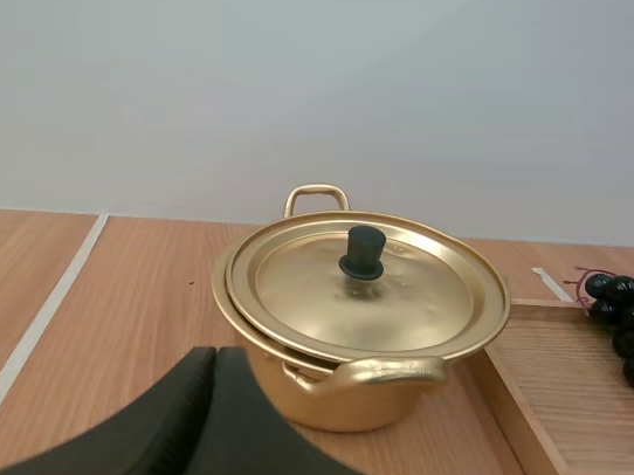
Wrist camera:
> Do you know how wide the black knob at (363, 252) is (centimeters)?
Somewhere near 2.0 centimeters.
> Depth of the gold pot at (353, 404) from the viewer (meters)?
0.241 meters from the camera.
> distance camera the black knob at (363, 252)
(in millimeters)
Maybe 267 millimeters.
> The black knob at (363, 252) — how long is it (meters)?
My estimate is 0.034 meters.
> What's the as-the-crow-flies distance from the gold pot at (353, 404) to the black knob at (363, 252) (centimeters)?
approx 8.5 centimeters
